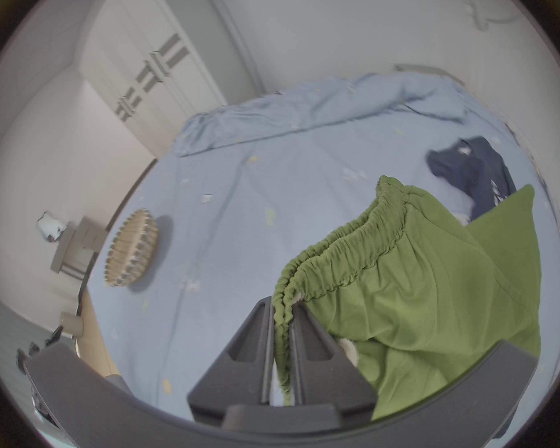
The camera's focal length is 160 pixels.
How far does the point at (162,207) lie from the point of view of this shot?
Roughly 0.536m.
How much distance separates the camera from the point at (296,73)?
The depth is 1.017m.
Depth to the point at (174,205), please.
Approximately 0.506m.
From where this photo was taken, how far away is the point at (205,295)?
It's about 0.284m away.
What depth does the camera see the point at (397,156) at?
Roughly 0.298m from the viewpoint.
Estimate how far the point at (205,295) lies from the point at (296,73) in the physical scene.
Somewhere around 1.608m.
